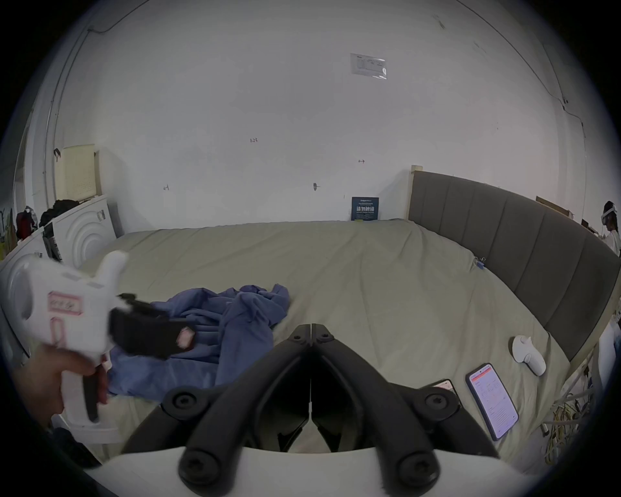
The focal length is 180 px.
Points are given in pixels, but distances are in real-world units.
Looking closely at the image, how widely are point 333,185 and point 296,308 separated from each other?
818mm

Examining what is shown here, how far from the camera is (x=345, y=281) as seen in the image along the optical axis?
48.7cm

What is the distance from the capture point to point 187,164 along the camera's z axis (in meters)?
0.890

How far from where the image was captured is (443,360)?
248 mm

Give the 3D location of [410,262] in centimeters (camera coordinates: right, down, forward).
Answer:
(32.9, 4.7, 54.9)

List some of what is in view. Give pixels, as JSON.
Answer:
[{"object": "phone", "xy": [493, 400]}, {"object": "grey headboard", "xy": [505, 228]}, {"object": "white controller", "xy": [526, 353]}]

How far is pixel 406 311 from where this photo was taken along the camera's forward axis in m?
0.375

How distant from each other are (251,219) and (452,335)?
1.086m

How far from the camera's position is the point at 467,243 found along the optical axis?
0.547 m

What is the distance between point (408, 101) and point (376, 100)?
8.85 inches

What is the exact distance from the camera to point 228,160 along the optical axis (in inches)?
35.89

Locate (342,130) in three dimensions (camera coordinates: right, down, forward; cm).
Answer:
(17.7, -66.0, 88.2)

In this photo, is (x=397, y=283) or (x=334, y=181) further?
(x=334, y=181)

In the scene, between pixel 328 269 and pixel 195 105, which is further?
pixel 195 105

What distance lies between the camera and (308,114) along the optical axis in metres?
0.833

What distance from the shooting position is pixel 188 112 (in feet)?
2.445

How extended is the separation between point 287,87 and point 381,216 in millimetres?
968

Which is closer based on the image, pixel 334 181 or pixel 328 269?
pixel 328 269
